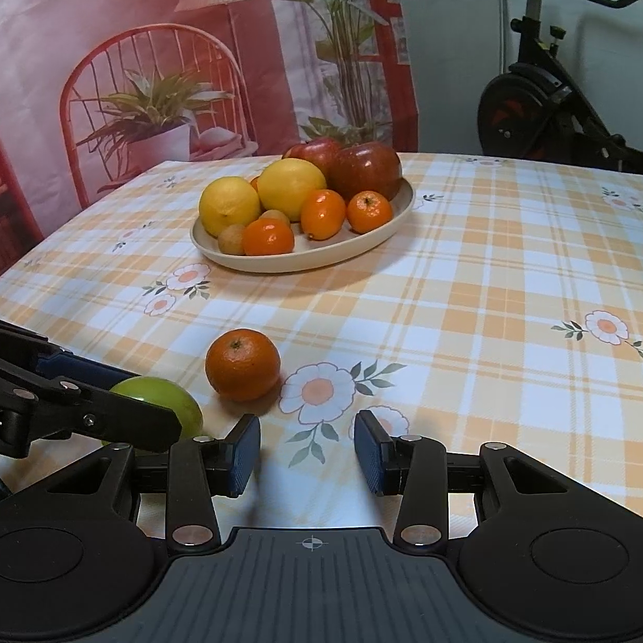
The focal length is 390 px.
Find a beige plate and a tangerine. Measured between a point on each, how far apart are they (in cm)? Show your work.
Beige plate: pixel (309, 254), depth ≈ 25.2 cm
Tangerine: pixel (243, 365), depth ≈ 18.3 cm
Gap in the image plane ≈ 7.4 cm
Depth gap = 25.2 - 18.3 = 6.9 cm
Total distance = sqrt(gap in the image plane^2 + depth gap^2) = sqrt(7.4^2 + 6.9^2) = 10.1 cm
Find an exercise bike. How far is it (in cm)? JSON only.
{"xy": [534, 114], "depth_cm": 96.1}
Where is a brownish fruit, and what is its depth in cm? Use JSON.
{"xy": [361, 167], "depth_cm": 29.5}
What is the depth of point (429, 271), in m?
0.256
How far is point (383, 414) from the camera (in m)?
0.178
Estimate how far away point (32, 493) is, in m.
0.059
